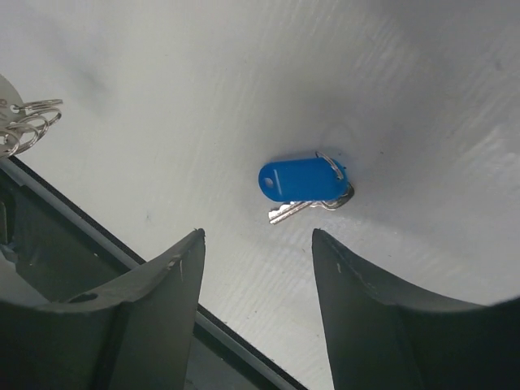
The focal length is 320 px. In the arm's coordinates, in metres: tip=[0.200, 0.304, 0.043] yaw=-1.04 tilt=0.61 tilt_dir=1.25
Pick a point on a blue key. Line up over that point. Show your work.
Blue key: at (309, 179)
Going straight down, the gripper lands at: (282, 209)
Error right in the picture ≈ 0.016 m
Error up in the picture ≈ 0.023 m
Picture right, in the arm's axes = (cos(yaw), sin(yaw)) = (cos(-1.04), sin(-1.04)) = (0.506, -0.862)
Picture up, in the arm's axes = (-sin(yaw), cos(yaw)) = (0.862, 0.506)
Move = error right × picture right + error up × picture up = 0.016 × (0.506, -0.862) + 0.023 × (0.862, 0.506) = (0.028, -0.002) m
Target = tip + move = (0.200, 0.304) + (0.028, -0.002) = (0.228, 0.302) m
Length of the move = √(0.028² + (-0.002)²) = 0.028 m
Lined up before moving (within 0.02 m)? 0.028 ≥ 0.02, so no
